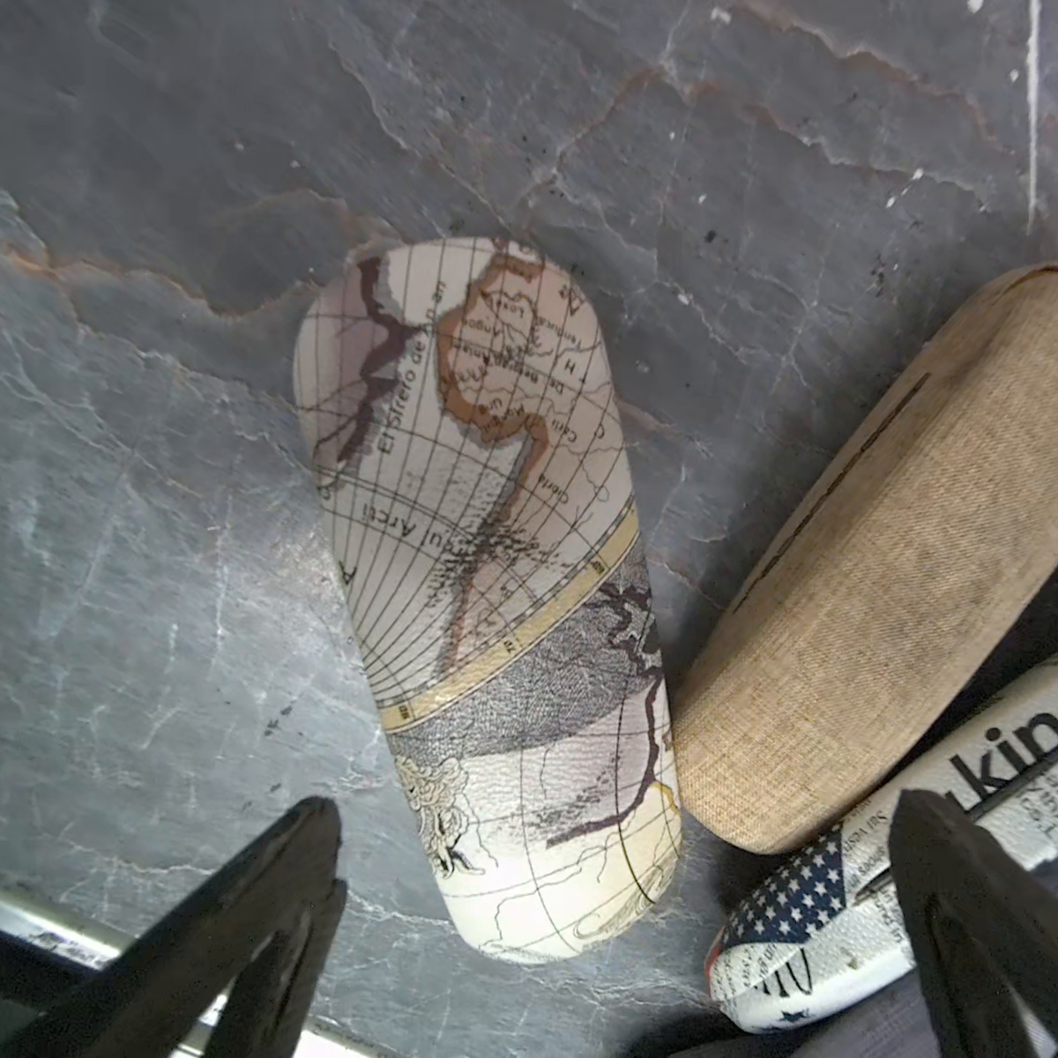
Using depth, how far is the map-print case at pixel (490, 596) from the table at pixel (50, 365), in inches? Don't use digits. four inches
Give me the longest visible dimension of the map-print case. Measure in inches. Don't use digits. six inches
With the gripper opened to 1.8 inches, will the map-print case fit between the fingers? nope
